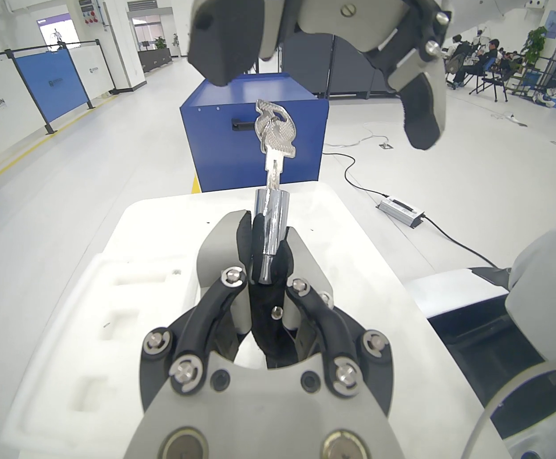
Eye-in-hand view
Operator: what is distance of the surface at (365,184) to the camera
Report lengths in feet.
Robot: The image puts the surface at (365,184) at a depth of 6.0 feet.
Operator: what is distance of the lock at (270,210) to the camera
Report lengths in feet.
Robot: The image puts the lock at (270,210) at a depth of 0.4 feet.
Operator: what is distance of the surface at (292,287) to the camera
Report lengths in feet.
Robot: The image puts the surface at (292,287) at a depth of 0.3 feet.
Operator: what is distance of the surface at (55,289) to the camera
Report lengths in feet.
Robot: The image puts the surface at (55,289) at a depth of 3.3 feet.
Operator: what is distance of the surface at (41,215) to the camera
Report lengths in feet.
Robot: The image puts the surface at (41,215) at a depth of 4.8 feet.
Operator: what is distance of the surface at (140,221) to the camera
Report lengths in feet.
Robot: The image puts the surface at (140,221) at a depth of 1.7 feet.
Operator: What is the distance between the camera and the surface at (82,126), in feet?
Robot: The z-distance from the camera to the surface at (82,126) is 10.0 feet.
